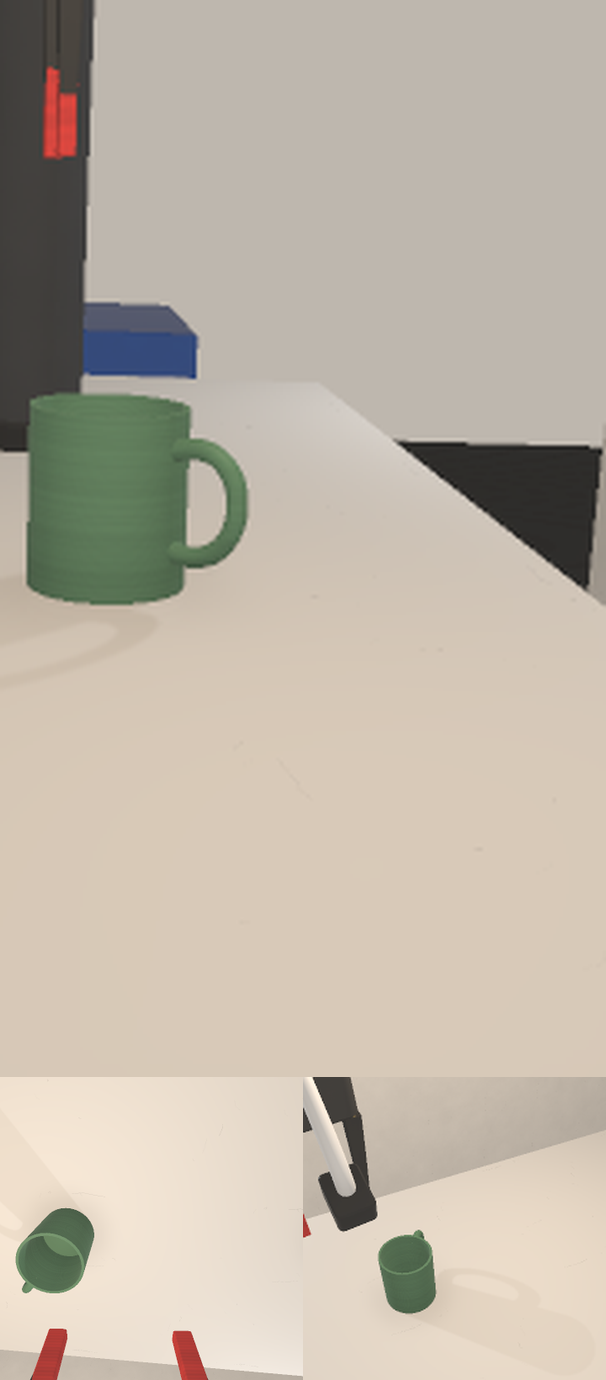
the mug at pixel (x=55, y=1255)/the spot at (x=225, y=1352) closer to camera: mug at pixel (x=55, y=1255)
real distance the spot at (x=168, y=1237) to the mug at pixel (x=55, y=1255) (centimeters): 16
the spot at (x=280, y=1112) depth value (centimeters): 29
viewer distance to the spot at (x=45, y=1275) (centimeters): 27
